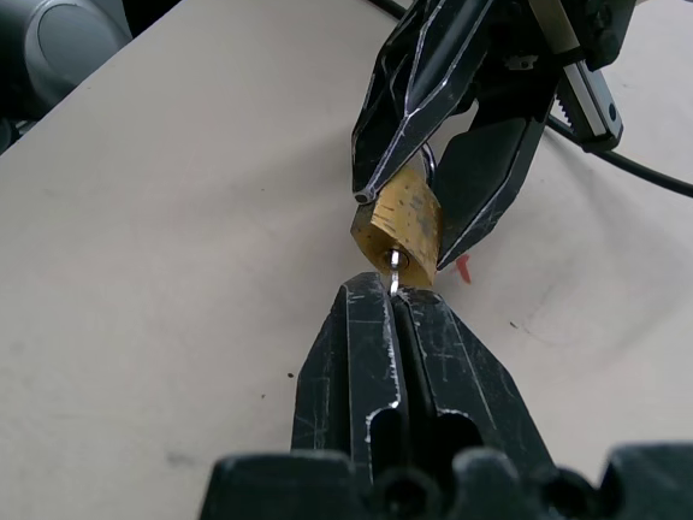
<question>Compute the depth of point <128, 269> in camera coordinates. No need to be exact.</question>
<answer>7 inches</answer>
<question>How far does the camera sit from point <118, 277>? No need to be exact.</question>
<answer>6 inches</answer>
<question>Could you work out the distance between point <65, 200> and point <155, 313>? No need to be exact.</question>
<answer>2 inches</answer>
